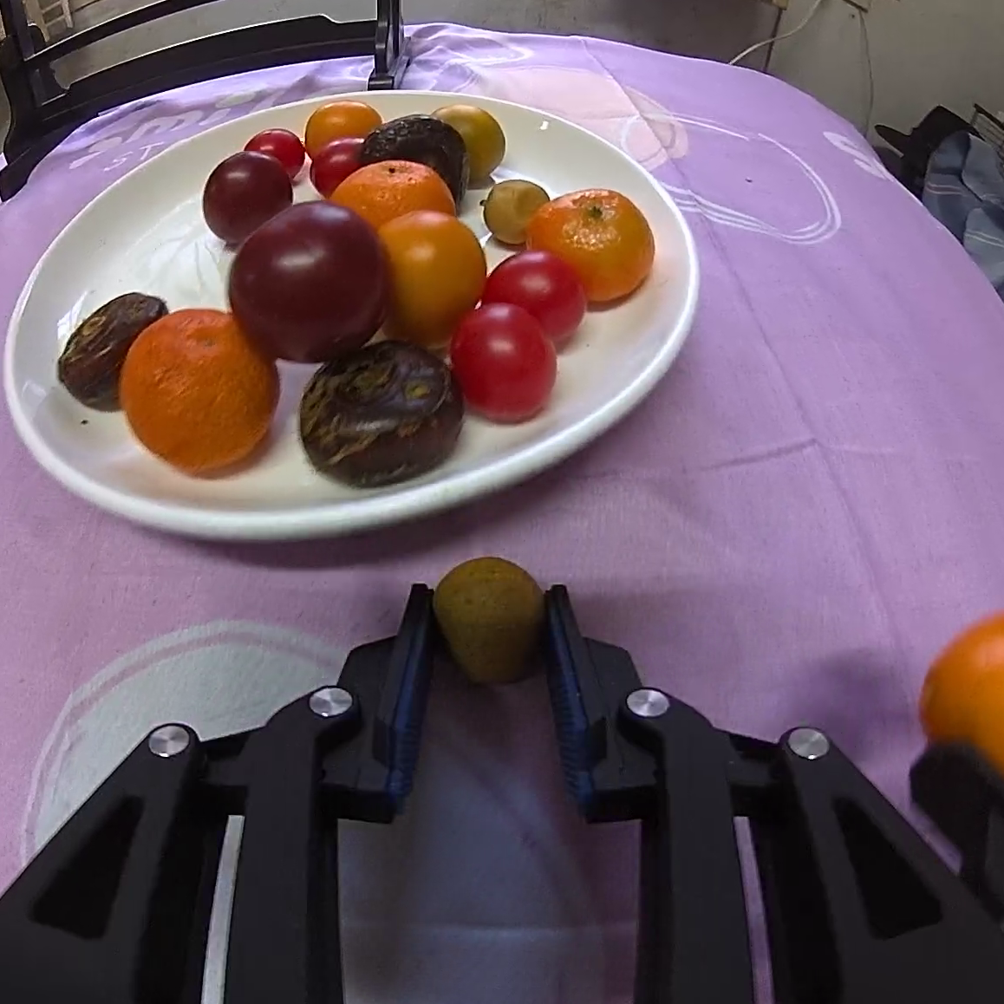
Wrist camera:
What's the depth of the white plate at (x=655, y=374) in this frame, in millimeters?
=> 125
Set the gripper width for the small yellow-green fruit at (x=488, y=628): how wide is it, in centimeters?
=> 2.3
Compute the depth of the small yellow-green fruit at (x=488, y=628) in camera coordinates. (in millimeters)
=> 106
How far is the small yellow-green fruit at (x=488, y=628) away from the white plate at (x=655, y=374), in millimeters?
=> 72
